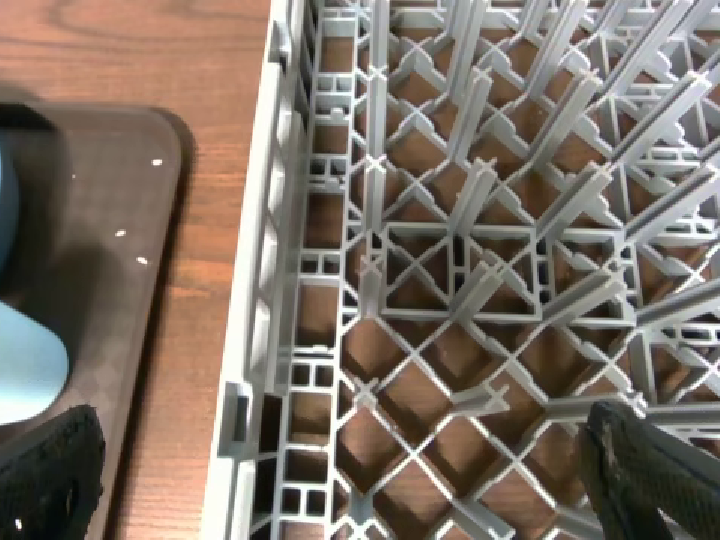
(1) Please estimate how far the point at (656, 24) lies from the point at (272, 35). Report lengths in metres.
Solution: ~0.215 metres
(2) What depth does the camera see the point at (656, 24) at, in metres?
Solution: ~0.281 metres
(3) What's nearer the camera in this picture, the point at (144, 315) or the point at (242, 63)?
Solution: the point at (144, 315)
(4) Which is the far one, the point at (272, 35) or the point at (192, 227)?
Solution: the point at (192, 227)
(5) Taking depth into account, what's the distance between the point at (312, 177) and the point at (482, 126), in metres?
Solution: ~0.119 metres
(6) What's the depth of the point at (482, 126) in this frame, in metres?
Solution: ~0.329 metres
